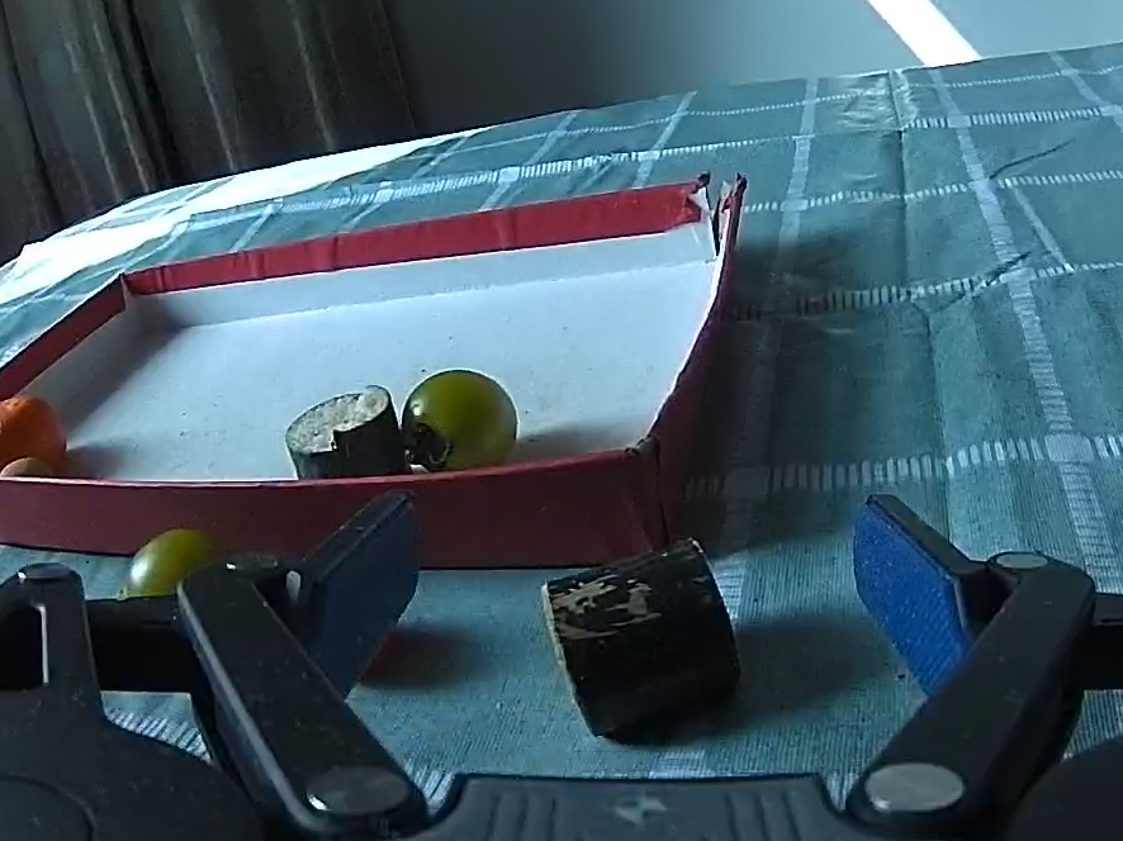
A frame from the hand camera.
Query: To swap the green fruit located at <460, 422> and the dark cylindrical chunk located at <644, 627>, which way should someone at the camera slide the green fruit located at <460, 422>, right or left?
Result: right
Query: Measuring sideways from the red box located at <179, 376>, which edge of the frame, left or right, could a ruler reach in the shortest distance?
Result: left
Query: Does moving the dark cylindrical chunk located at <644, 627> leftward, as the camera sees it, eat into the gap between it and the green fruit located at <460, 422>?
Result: yes
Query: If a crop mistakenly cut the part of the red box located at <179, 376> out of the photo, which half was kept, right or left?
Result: right
